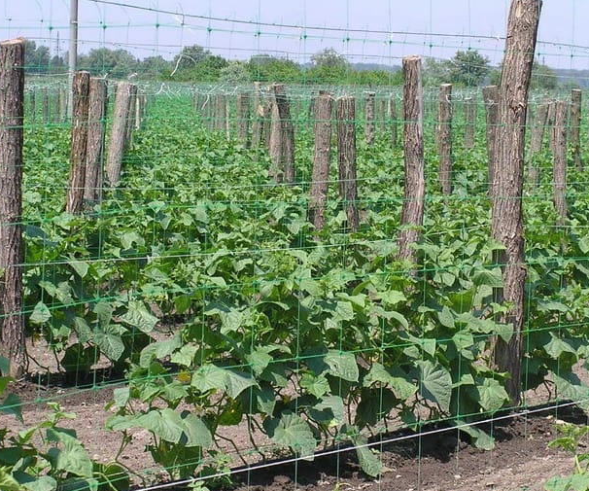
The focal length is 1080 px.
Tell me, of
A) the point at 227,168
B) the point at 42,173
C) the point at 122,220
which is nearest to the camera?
the point at 122,220

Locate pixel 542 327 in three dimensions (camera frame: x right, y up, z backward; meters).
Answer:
(1.53, -0.50, -6.62)

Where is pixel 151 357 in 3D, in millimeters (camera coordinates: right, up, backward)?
(-673, -525, -5055)

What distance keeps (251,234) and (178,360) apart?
318 cm

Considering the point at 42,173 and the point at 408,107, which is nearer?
the point at 408,107

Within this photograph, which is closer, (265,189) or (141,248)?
(141,248)

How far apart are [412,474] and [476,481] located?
34 centimetres

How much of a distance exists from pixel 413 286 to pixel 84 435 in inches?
82.1

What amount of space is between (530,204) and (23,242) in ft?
16.6

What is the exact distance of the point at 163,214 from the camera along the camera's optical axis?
29.3ft

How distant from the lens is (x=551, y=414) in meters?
6.75

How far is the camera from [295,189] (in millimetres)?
12237

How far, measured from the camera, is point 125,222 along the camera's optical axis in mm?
8850

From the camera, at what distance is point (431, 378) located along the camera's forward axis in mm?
5775

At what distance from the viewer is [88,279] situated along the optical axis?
7.04 metres

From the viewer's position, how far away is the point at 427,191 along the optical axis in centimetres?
1445

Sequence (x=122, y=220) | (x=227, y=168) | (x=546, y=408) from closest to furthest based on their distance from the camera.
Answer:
1. (x=546, y=408)
2. (x=122, y=220)
3. (x=227, y=168)

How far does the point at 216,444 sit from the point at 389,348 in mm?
1120

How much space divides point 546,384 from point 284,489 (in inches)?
87.6

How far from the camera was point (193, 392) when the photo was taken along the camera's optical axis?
5.02 m

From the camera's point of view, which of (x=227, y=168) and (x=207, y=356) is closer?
(x=207, y=356)

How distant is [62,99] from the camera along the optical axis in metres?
26.7

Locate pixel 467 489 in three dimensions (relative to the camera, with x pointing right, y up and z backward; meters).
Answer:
(0.89, -1.26, -5.53)
